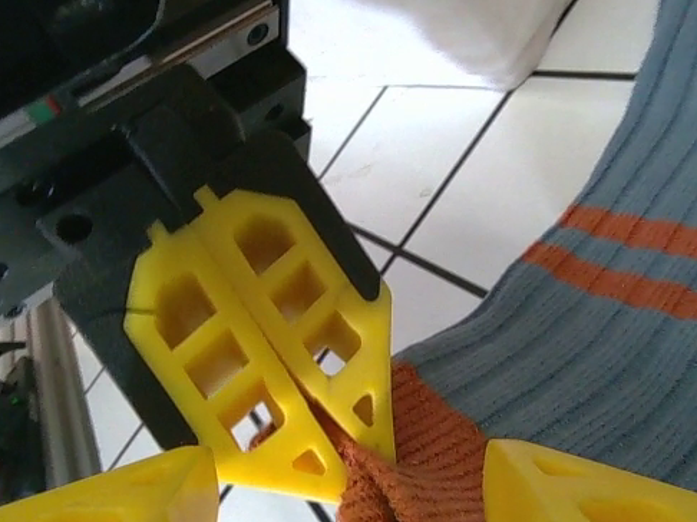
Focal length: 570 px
end effector lateral offset to the bunched orange cuff near x=429, y=489	right by 15 millimetres
TCP approach offset of the bunched orange cuff near x=429, y=489	7 millimetres
